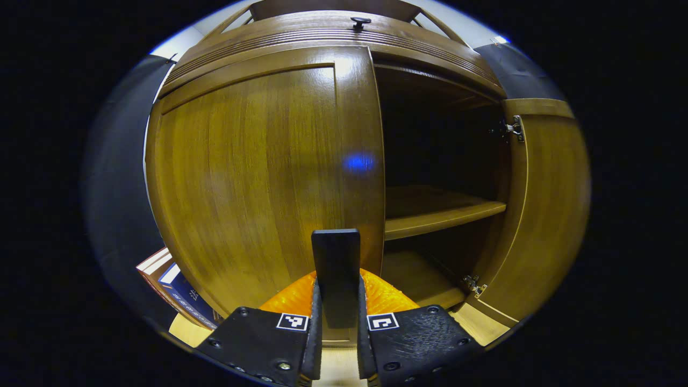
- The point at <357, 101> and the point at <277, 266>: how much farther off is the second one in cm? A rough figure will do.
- approx. 3 centimetres
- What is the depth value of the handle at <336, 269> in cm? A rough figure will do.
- approx. 12 centimetres
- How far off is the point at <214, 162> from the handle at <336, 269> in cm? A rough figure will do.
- approx. 15 centimetres
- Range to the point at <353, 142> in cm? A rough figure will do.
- approx. 13 centimetres
